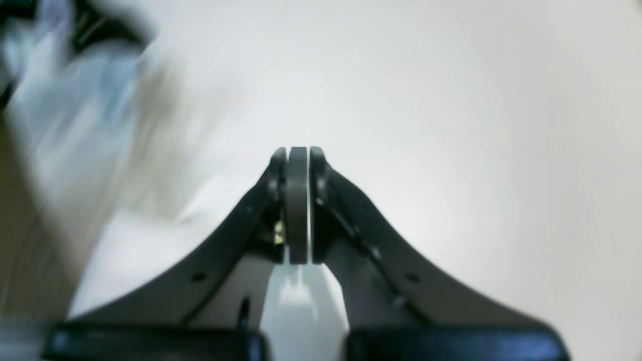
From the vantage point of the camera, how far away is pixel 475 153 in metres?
0.265

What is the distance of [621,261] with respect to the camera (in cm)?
22.4

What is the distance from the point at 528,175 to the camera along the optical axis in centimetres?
25.3

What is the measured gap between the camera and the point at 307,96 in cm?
30.2

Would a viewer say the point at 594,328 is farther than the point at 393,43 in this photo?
No

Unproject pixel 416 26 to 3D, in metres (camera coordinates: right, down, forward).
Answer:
(0.107, -0.172, 0.304)

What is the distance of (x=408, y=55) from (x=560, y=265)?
245 millimetres

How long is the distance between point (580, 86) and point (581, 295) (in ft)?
0.633

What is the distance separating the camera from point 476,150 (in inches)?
10.44

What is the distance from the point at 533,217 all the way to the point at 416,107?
0.148m

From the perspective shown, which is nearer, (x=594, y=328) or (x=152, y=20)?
(x=594, y=328)

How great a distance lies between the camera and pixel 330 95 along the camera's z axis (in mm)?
299

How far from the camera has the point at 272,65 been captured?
31.8 cm

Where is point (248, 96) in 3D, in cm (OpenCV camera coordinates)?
(-8.1, -9.6, 31.2)

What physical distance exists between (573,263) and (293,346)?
24.7cm

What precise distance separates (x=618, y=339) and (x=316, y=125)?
1.022ft

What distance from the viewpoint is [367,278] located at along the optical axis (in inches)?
2.66

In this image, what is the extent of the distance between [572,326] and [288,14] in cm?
41.6

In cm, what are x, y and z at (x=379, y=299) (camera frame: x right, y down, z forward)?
(1.3, 2.7, 6.2)

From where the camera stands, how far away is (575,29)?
27.6cm
